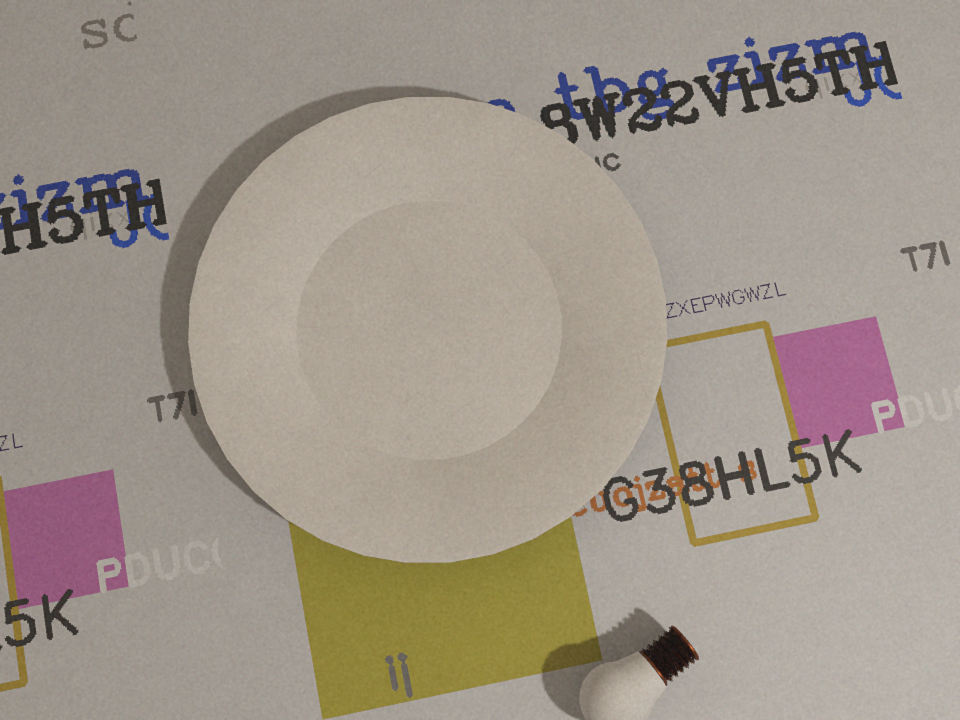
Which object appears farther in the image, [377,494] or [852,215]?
[852,215]

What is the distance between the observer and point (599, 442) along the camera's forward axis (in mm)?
483

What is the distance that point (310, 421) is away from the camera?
491 mm

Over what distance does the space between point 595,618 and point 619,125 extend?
0.685 feet

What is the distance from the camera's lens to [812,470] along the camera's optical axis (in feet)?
1.627

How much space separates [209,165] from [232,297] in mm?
65

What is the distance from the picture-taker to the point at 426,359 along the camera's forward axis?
0.500 meters

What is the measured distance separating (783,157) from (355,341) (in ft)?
0.655

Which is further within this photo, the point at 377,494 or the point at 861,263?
the point at 861,263

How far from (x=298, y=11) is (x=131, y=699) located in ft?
0.976

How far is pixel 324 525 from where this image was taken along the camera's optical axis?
474mm

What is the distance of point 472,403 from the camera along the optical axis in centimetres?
49.6

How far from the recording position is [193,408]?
0.499 metres

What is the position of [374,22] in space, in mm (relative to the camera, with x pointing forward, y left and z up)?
(533, 46, 148)

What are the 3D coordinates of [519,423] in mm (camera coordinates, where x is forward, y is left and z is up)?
(495, -16, -26)

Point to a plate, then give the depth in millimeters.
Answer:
[427,329], 502 millimeters

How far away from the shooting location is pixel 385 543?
18.62 inches
